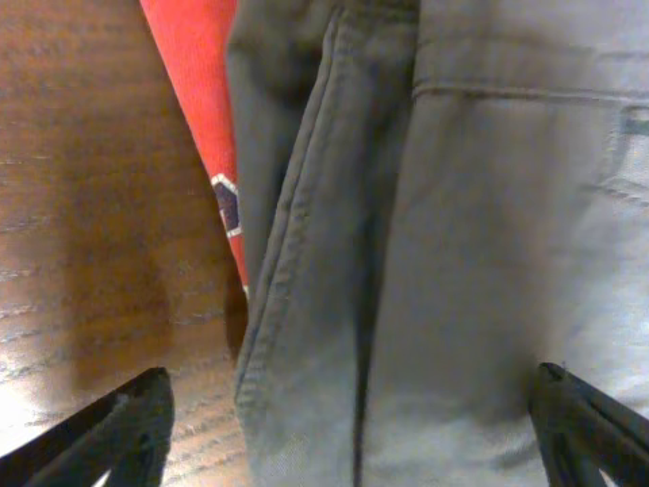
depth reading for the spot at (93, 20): 98 millimeters
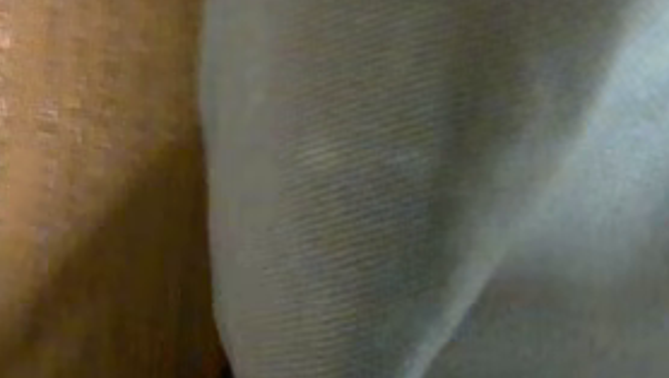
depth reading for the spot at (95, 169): 88 millimeters
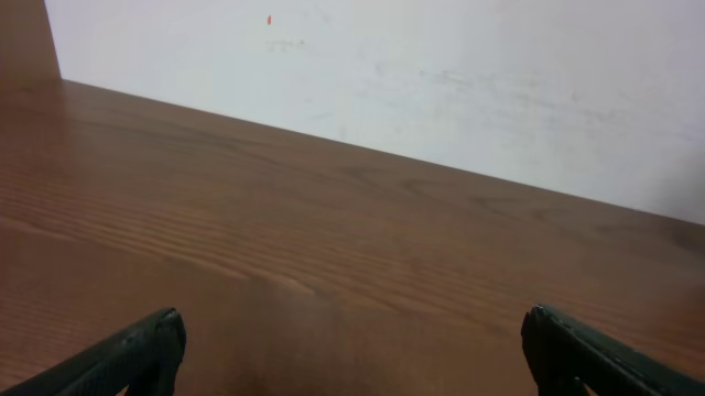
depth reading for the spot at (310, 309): 304 millimeters
